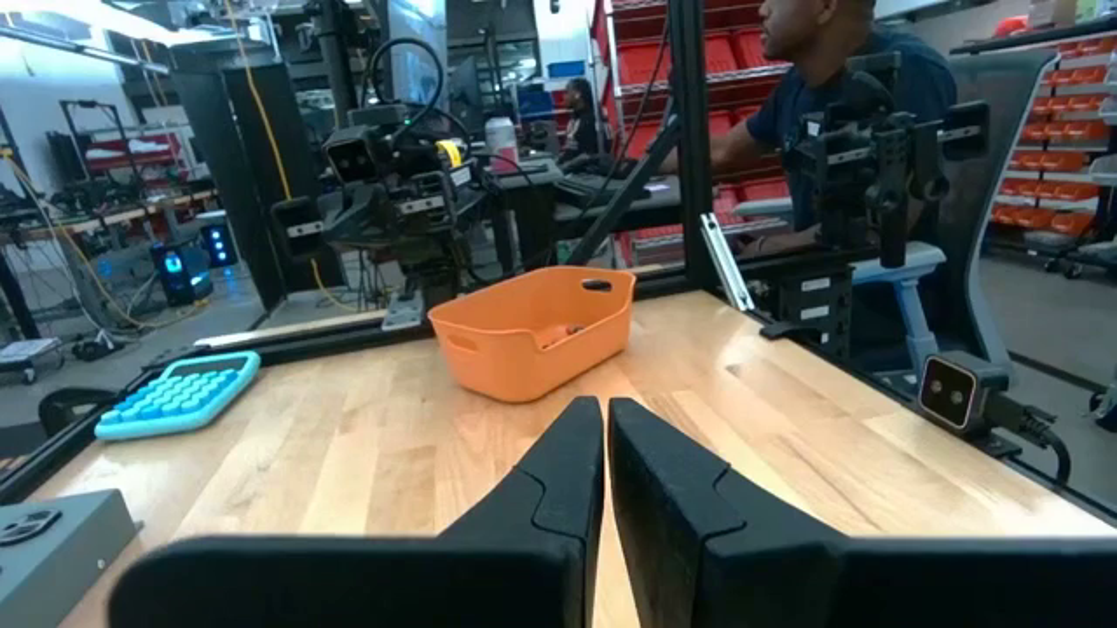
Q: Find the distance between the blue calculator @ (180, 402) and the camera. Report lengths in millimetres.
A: The depth is 568mm.
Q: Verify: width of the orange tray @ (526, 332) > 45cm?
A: No.
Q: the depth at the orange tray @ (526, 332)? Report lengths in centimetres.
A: Roughly 50.5cm from the viewpoint.
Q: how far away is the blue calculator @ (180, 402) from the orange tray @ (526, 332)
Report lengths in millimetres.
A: That's roughly 368mm.
